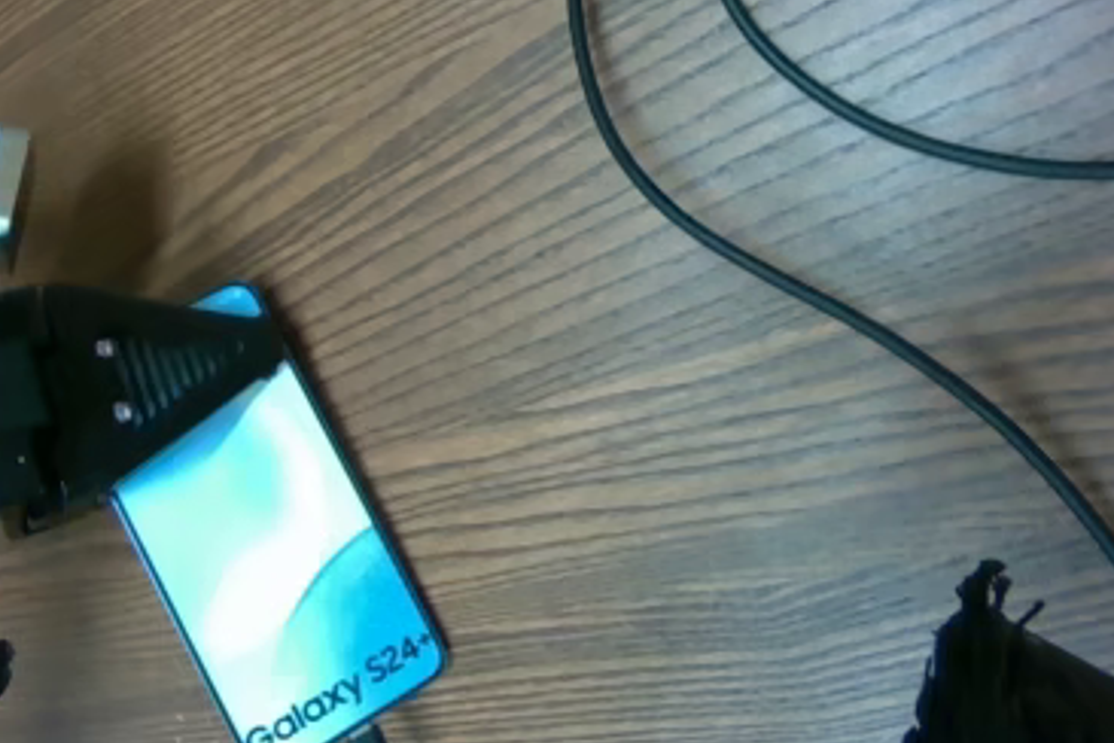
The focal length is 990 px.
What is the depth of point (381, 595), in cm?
34.9
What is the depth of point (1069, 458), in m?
0.263
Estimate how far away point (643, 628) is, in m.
0.320
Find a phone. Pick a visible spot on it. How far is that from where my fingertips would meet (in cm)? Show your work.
Where the fingertips would meet: at (454, 657), depth ≈ 9.5 cm
Phone: at (266, 552), depth ≈ 35.3 cm
Forward = object depth − fingertip depth = 35.3 − 9.5 = 25.8 cm
Right of the fingertips ≈ -6.8 cm
Down from the fingertips ≈ 5.7 cm
Straight-line distance = √(forward² + right² + down²) = √(25.8² + (-6.8)² + 5.7²) = 27.3 cm
